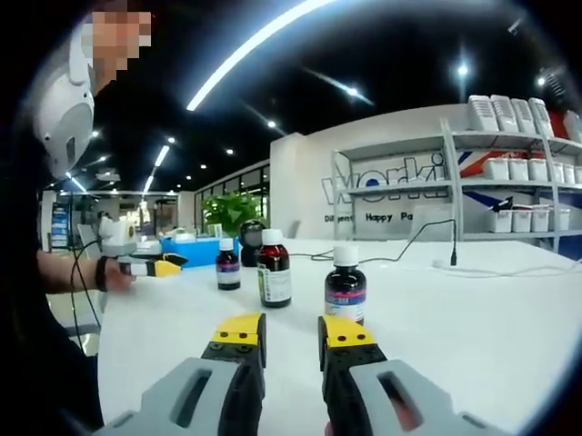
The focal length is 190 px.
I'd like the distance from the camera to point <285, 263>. 0.9 feet.
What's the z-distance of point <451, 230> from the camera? 4.3 feet.
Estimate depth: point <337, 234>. 7.9 feet.
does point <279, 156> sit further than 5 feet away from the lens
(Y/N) Y.
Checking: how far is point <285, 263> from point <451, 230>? 5.6 feet.
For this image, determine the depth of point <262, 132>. 11.3 feet.
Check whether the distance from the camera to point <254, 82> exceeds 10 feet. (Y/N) N.
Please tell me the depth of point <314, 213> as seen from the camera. 10.7 feet.
